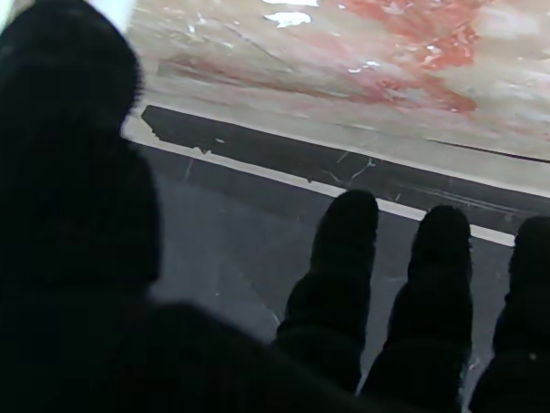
Compare the depth of the point at 208,145 and the point at 363,1. Which is farther? Answer in JSON.

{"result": "point at 208,145"}

Checking: how far is the point at 170,141 from my camera right now in millimeters? Answer in JSON.

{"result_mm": 767}

Is the point at 177,250 in excess of 470 mm from the lens? Answer in JSON.

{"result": true}

I want to know how far the point at 244,224 is from the camera. Answer in millimeters. Answer in JSON.

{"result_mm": 665}

Measure the point at 217,154 to the point at 208,145, straight line. Answer in millimeters. Answer in JSON.

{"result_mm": 23}

From this vantage point, how far off is the point at 229,160 in millimeters? Answer in JSON.

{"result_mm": 710}

From this vantage point, how far off is the point at 217,154 in millimeters? Answer in JSON.

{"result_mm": 720}

